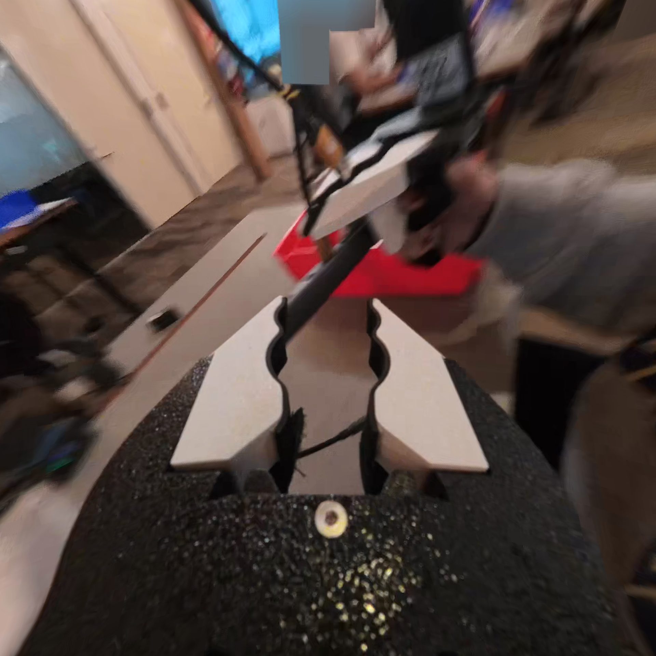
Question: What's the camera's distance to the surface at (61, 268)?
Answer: 307 centimetres

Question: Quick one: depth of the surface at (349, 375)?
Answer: 36 centimetres

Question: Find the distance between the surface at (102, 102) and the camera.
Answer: 315 centimetres

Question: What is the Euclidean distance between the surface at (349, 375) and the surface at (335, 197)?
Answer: 25 centimetres

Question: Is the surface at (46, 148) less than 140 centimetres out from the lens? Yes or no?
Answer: no

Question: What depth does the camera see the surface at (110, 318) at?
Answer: 237 centimetres

